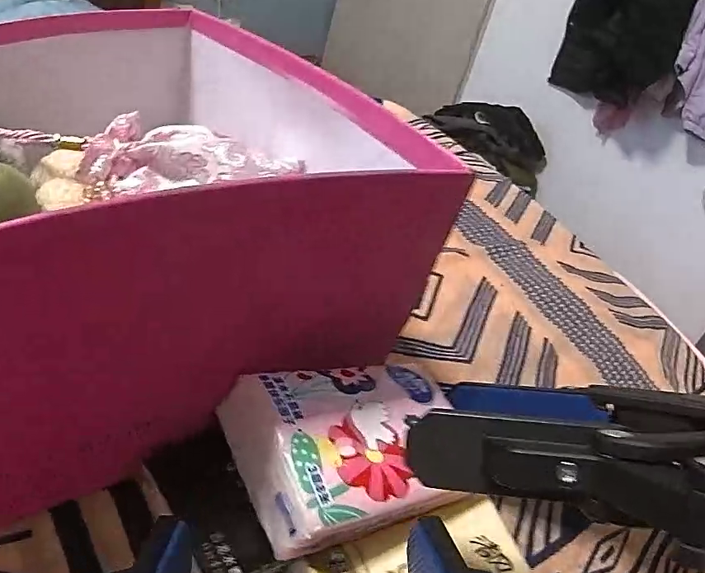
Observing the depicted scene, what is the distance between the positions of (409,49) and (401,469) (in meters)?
2.068

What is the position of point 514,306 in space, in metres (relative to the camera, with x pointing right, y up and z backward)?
(0.102, -0.009, -0.310)

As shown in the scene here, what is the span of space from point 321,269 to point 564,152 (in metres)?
1.589

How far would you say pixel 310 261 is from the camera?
5.31 inches

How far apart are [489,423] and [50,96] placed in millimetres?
298

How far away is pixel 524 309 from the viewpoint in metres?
0.310

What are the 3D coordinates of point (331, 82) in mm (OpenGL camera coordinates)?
(-7, 87, -202)

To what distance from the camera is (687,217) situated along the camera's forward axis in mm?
1204

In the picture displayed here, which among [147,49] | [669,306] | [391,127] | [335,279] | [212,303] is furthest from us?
[669,306]

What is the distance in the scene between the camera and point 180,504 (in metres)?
0.131

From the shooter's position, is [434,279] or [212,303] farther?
[434,279]

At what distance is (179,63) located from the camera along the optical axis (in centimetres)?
29.6

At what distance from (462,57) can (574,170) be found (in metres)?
0.599

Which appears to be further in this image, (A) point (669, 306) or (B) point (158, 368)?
(A) point (669, 306)

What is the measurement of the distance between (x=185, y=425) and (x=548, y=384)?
19.6cm

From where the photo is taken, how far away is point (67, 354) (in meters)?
0.101

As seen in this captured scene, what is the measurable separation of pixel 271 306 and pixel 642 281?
4.931 ft

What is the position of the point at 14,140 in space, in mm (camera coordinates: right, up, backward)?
(-162, 83, -207)

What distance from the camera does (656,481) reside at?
0.084 m

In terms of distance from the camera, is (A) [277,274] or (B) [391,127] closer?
(A) [277,274]

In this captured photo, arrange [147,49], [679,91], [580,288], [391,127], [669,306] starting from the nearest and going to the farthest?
[391,127] → [147,49] → [580,288] → [679,91] → [669,306]

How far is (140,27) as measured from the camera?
0.267 m

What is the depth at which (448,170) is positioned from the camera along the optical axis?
0.489 ft
